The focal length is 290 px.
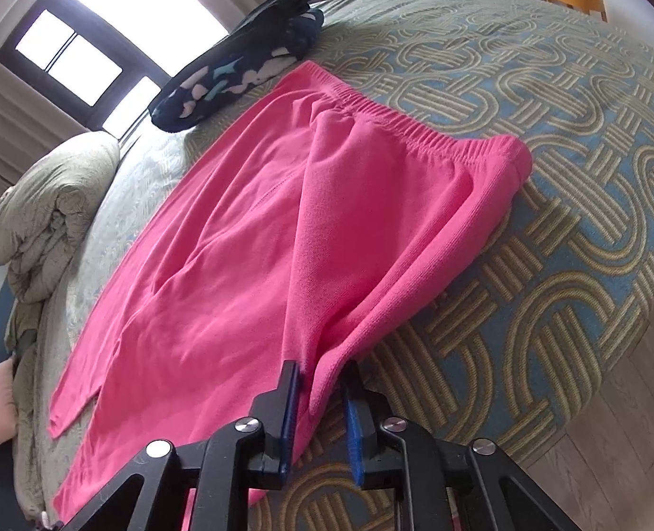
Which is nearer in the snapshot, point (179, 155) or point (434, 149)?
point (434, 149)

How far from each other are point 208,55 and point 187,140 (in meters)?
0.145

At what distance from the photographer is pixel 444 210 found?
0.119 meters

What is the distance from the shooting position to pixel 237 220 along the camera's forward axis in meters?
0.209

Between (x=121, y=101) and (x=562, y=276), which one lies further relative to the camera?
(x=121, y=101)

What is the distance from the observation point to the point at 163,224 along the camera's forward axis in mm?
293

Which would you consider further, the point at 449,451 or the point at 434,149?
the point at 434,149

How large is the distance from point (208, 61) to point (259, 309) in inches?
15.13

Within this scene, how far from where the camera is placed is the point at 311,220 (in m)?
0.131

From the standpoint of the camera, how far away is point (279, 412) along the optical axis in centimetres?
8.1

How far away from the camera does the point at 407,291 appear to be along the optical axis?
99mm

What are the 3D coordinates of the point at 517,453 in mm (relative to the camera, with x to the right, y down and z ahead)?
(72, 68, 75)

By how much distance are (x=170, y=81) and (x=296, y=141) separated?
0.318m

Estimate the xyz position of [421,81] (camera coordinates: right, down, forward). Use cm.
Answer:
(7.5, -14.7, 19.1)

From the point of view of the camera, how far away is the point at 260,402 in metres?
0.087

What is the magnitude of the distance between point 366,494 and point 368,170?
0.493ft

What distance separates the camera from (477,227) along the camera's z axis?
0.101 m

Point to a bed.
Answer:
(581, 160)
